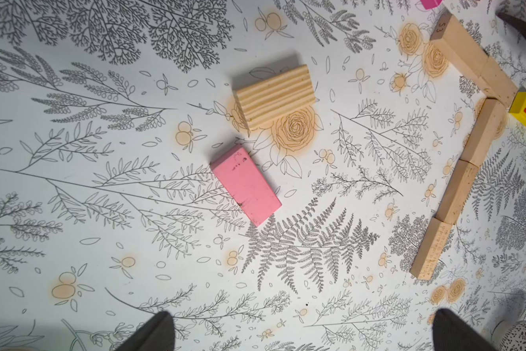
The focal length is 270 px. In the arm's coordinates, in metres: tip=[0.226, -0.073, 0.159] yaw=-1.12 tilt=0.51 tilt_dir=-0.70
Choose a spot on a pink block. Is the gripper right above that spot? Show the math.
Pink block: at (236, 171)
Going straight down, the gripper lands at: (220, 192)
Error right in the picture: about 0.011 m
Error up in the picture: about 0.019 m
Picture right, in the arm's axes = (cos(yaw), sin(yaw)) = (cos(-1.12), sin(-1.12)) = (0.436, -0.900)
Picture up, in the arm's axes = (-sin(yaw), cos(yaw)) = (0.900, 0.436)
Move = error right * picture right + error up * picture up = 0.011 * (0.436, -0.900) + 0.019 * (0.900, 0.436) = (0.022, -0.002) m
Goal = tip + move = (0.226, -0.073) + (0.022, -0.002) = (0.248, -0.075) m
Length of the move = sqrt(0.022^2 + (-0.002)^2) = 0.022 m
Lined up (within 0.02 m)? 0.022 >= 0.02, so no
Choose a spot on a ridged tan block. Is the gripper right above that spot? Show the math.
Ridged tan block: at (281, 93)
Going straight down, the gripper lands at: (220, 192)
Error right in the picture: about 0.048 m
Error up in the picture: about 0.072 m
Picture right, in the arm's axes = (cos(yaw), sin(yaw)) = (cos(-1.12), sin(-1.12)) = (0.436, -0.900)
Picture up, in the arm's axes = (-sin(yaw), cos(yaw)) = (0.900, 0.436)
Move = error right * picture right + error up * picture up = 0.048 * (0.436, -0.900) + 0.072 * (0.900, 0.436) = (0.086, -0.012) m
Goal = tip + move = (0.226, -0.073) + (0.086, -0.012) = (0.312, -0.085) m
Length of the move = sqrt(0.086^2 + (-0.012)^2) = 0.087 m
Lined up (within 0.02 m)? 0.087 >= 0.02, so no
